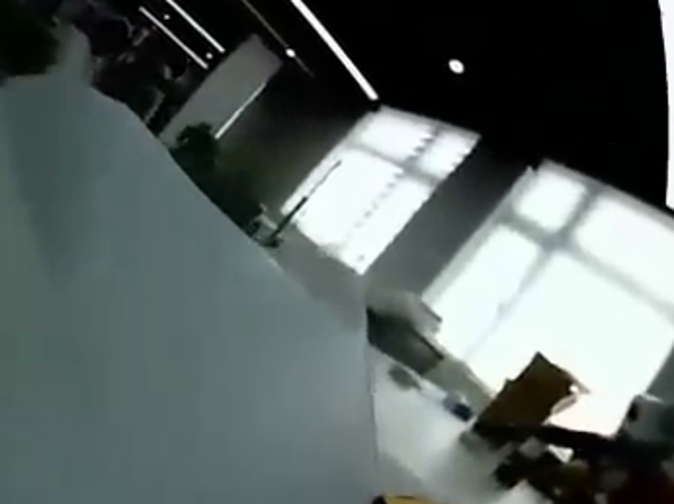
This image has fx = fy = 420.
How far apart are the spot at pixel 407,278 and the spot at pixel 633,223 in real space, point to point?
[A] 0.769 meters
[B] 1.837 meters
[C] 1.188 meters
B
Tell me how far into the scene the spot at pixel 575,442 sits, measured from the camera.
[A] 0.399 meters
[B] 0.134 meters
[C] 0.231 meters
A
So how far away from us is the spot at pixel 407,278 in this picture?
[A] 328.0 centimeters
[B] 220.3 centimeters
A
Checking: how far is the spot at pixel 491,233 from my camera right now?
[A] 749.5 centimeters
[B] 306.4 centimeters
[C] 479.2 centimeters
B
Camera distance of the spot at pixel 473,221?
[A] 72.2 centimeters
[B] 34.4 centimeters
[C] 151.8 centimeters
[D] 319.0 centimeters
D
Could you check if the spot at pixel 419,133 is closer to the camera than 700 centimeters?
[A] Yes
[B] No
A
